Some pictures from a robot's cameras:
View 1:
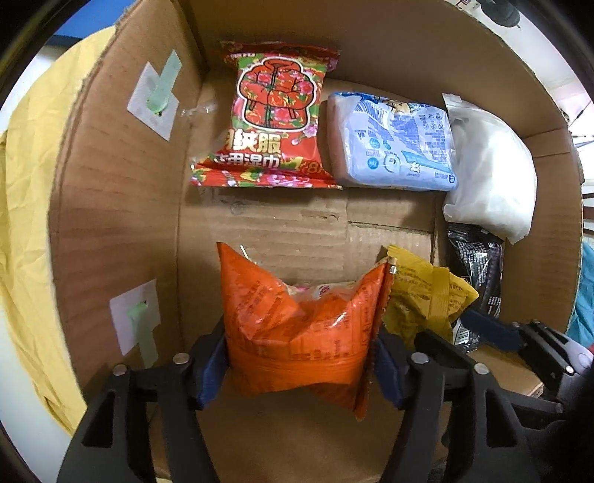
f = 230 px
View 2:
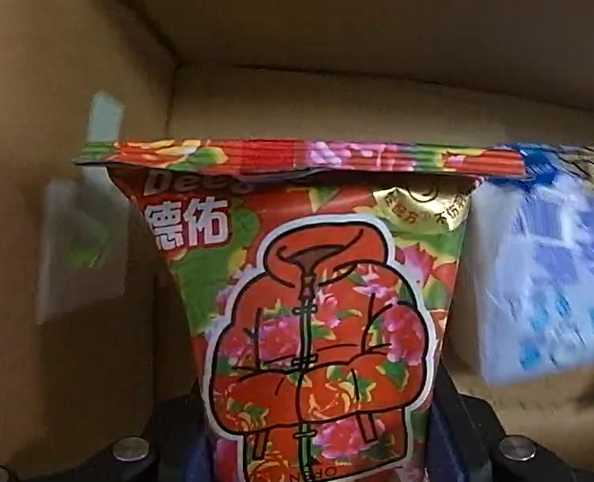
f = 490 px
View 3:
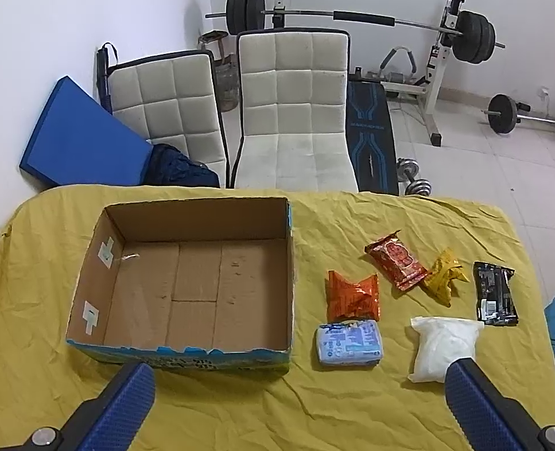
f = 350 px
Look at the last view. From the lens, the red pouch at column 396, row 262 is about 60 cm away.
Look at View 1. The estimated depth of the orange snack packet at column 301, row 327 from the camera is 8 cm.
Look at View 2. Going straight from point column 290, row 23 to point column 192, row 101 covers 5 cm.
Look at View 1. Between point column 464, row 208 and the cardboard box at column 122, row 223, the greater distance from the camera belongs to point column 464, row 208.
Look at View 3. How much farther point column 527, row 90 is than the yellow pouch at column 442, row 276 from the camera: 153 cm.
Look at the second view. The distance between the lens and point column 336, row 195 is 9 cm.
